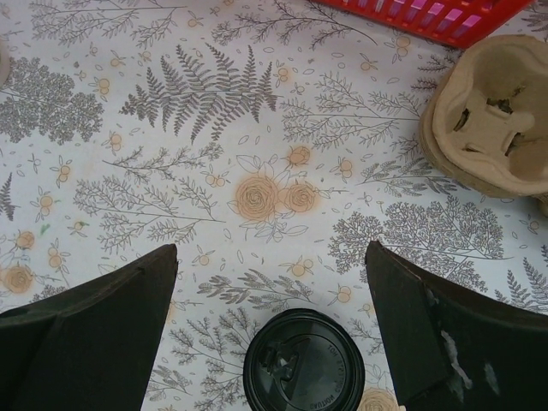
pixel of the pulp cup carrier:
(492, 120)
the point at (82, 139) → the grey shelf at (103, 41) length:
Grey shelf not found
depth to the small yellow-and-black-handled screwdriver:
Not in view
